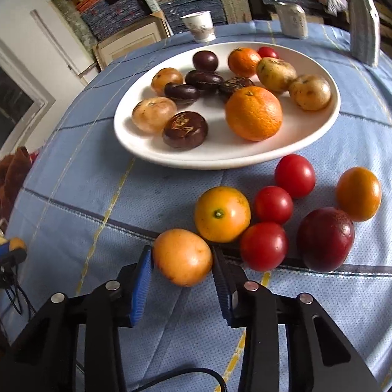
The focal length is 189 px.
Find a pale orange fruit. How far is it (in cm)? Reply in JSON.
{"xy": [183, 258], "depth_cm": 10.0}
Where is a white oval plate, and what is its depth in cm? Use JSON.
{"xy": [212, 161], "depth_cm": 11.7}
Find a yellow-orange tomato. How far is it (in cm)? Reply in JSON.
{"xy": [222, 214], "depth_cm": 10.4}
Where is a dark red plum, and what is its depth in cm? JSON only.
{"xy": [325, 239], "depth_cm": 7.9}
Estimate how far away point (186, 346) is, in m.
0.104
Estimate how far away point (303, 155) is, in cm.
13.4
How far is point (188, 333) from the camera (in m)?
0.108
